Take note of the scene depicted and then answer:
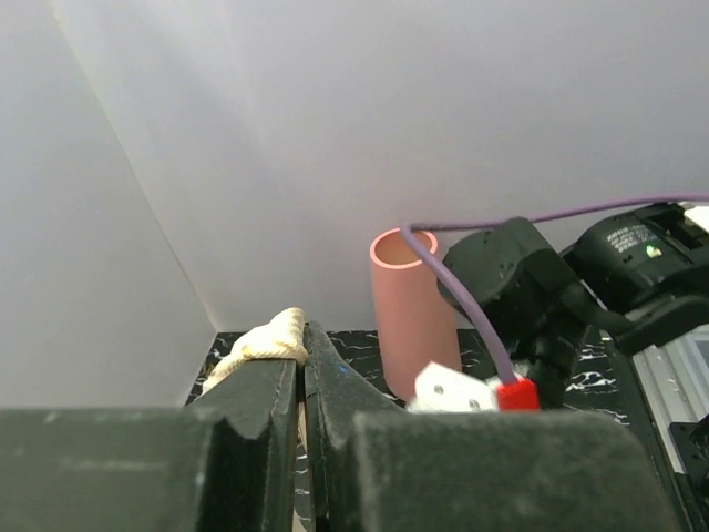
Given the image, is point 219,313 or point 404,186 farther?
point 219,313

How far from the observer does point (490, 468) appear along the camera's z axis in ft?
0.105

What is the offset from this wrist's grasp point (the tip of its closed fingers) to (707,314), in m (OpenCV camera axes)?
(0.230, 0.010, 0.161)

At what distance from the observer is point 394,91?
610 mm

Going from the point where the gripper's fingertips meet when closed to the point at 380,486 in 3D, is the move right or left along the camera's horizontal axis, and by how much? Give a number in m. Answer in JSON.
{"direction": "right", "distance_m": 0.019}

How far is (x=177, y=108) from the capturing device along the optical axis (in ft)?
2.177

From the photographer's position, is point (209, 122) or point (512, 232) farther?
point (209, 122)

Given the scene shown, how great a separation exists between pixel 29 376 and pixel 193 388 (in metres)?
0.353

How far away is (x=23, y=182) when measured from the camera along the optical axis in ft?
1.818

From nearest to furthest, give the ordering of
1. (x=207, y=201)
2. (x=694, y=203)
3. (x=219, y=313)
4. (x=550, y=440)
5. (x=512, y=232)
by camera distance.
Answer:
(x=550, y=440)
(x=512, y=232)
(x=694, y=203)
(x=207, y=201)
(x=219, y=313)

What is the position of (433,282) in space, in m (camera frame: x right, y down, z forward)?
(0.101, 0.021, 0.636)

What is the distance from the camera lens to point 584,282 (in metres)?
0.347

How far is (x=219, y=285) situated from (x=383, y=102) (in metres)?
0.471

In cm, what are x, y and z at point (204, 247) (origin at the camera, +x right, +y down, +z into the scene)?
(-26.8, -3.3, 83.4)

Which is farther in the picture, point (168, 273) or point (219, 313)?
point (219, 313)

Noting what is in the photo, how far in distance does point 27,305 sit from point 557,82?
69.1 cm

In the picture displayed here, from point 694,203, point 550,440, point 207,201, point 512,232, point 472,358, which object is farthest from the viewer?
point 472,358

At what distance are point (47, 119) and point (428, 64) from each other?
0.496 meters

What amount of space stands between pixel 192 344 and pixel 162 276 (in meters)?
0.153

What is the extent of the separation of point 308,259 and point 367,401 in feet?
2.414

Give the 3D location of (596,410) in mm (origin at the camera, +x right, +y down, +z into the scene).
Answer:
(343, 206, 713)

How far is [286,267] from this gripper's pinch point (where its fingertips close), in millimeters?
694

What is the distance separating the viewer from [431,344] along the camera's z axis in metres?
0.687

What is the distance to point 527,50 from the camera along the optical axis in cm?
56.2

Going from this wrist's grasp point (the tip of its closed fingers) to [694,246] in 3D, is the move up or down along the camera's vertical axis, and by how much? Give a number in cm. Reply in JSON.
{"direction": "up", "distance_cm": 3.1}

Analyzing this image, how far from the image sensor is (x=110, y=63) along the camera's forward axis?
0.637 metres

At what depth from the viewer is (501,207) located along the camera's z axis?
2.279 feet
